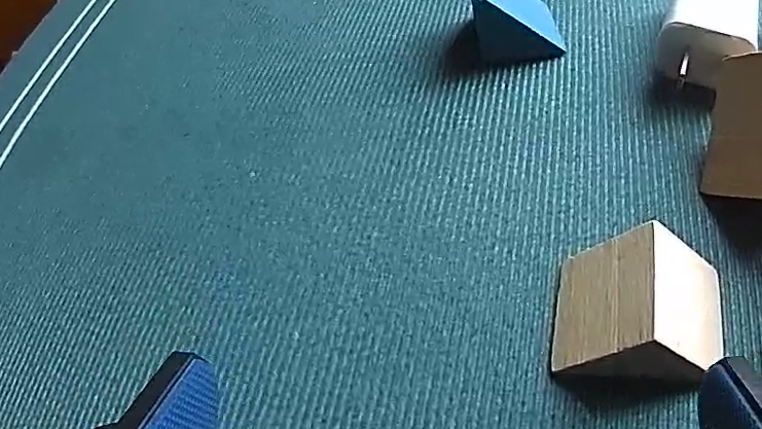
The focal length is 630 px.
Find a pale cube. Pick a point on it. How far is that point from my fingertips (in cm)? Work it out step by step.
Where the fingertips would meet: pixel (453, 346), depth ≈ 13.1 cm
Pale cube: pixel (635, 306), depth ≈ 12.3 cm
Forward = object depth - fingertip depth = 12.3 - 13.1 = -0.8 cm
Right of the fingertips ≈ 3.7 cm
Down from the fingertips ≈ -0.9 cm
Distance = √(forward² + right² + down²) = √((-0.8)² + 3.7² + (-0.9)²) = 3.9 cm
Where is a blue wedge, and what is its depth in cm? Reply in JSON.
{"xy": [511, 13], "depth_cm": 18.8}
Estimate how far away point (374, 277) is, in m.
0.154
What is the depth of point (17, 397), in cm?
13.6
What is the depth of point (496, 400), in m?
0.130
